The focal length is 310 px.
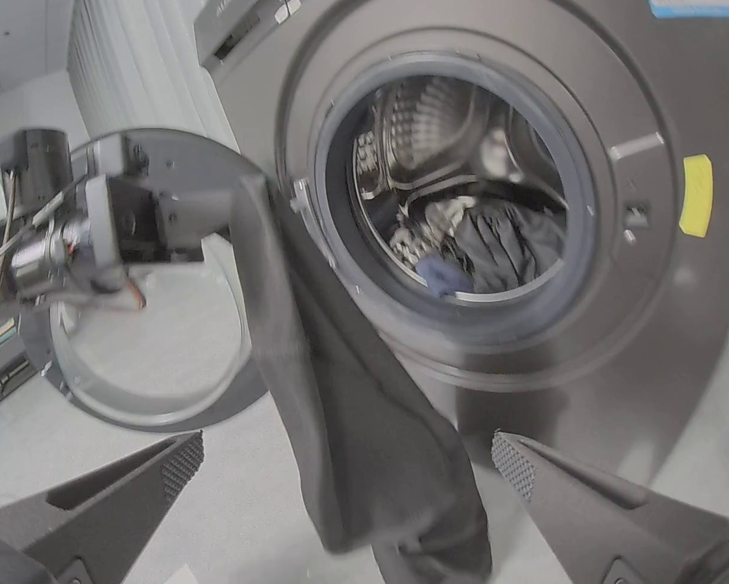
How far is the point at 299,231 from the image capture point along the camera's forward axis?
0.569 feet

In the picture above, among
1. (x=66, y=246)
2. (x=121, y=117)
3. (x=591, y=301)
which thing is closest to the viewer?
(x=66, y=246)

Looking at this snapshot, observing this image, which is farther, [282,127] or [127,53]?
[127,53]

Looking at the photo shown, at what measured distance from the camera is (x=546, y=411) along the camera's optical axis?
0.348 meters

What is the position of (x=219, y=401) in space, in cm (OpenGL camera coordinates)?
(-18.3, -14.1, -35.8)

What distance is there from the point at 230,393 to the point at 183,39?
61.07 inches

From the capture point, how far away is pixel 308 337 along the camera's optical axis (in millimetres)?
175

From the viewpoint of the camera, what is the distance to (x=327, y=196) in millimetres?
396

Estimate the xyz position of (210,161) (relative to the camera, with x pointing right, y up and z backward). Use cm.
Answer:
(-19.4, 16.5, -34.6)

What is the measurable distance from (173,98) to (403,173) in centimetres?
146.6

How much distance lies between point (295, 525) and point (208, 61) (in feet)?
2.663

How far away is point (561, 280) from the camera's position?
0.868 ft

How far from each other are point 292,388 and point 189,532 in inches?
26.31

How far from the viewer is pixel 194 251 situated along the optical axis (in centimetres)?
18.1

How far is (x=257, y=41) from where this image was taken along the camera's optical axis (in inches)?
11.85

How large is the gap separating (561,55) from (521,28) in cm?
3.5

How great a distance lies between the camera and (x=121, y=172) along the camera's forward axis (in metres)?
0.155

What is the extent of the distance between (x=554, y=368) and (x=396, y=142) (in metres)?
0.517

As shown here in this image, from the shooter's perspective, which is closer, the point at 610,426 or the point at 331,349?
the point at 331,349

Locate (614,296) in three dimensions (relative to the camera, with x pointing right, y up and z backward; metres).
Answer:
(0.225, -0.006, -0.237)

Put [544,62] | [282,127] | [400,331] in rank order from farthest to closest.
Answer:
[400,331] > [282,127] > [544,62]

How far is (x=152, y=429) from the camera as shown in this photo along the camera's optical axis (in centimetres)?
33.3

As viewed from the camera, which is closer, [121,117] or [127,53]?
[127,53]
